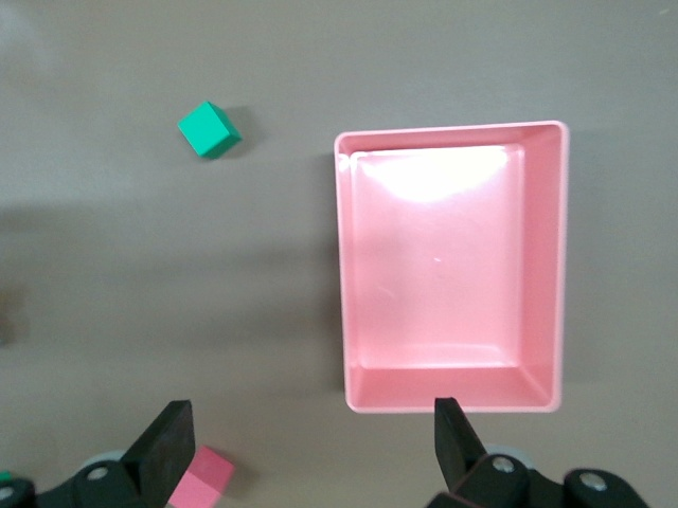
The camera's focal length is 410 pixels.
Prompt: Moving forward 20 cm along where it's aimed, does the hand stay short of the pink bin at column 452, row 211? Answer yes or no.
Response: Yes

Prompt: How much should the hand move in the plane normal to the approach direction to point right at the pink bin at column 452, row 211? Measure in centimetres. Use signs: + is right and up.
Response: 16, 7

